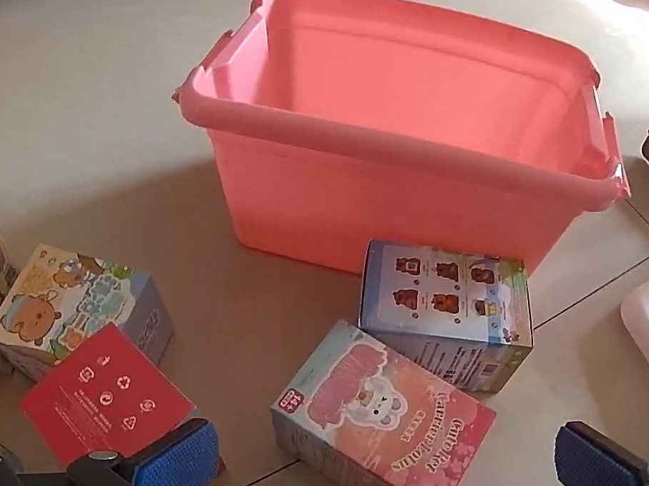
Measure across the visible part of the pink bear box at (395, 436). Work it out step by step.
Physical span ≈ 10.6 cm
Opposite edges: (296, 374), (462, 477)
Span in the image = √((462 - 296)² + (477 - 374)²) = 195 px
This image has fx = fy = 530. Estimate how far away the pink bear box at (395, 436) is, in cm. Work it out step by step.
Depth = focal length × physical span / span in the image = 530 × 10.6 / 195 = 28.8 cm
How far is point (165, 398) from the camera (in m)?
0.233
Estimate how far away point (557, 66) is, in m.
0.379
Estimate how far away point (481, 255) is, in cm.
35.1
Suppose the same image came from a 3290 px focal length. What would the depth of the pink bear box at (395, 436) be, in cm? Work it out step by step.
Depth = focal length × physical span / span in the image = 3290 × 10.6 / 195 = 178.8 cm
